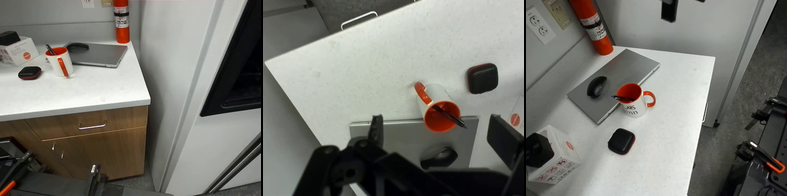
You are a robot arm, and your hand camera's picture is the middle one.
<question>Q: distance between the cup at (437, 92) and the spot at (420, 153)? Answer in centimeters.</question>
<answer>22.1 cm.</answer>
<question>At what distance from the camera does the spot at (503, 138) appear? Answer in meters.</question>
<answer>0.137 m.</answer>
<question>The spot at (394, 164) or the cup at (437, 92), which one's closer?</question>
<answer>The spot at (394, 164).</answer>
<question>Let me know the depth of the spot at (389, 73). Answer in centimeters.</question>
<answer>49.5 cm.</answer>
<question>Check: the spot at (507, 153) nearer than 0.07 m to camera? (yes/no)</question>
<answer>No.</answer>
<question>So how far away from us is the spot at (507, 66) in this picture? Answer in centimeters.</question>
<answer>50.3 cm.</answer>
